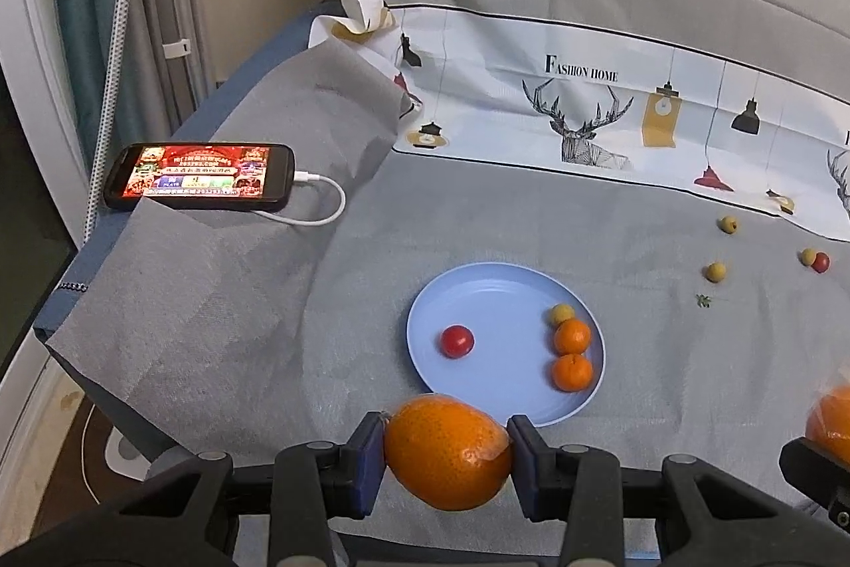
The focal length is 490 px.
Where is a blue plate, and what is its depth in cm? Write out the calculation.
Location: (497, 293)
Endpoints: (413, 299), (601, 383)
Span in the image = √((601 - 413)² + (383 - 299)²) = 206 px
True span ≈ 20.3 cm
Distance = focal length × true span / span in the image = 490 × 20.3 / 206 = 48.3 cm
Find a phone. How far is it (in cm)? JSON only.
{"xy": [202, 177], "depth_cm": 36.0}
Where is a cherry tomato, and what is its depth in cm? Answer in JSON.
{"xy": [457, 340], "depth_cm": 46.6}
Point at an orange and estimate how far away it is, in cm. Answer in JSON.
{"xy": [447, 451], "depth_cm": 12.3}
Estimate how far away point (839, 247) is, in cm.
67.7
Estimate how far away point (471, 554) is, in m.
0.37
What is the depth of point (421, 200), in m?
0.62
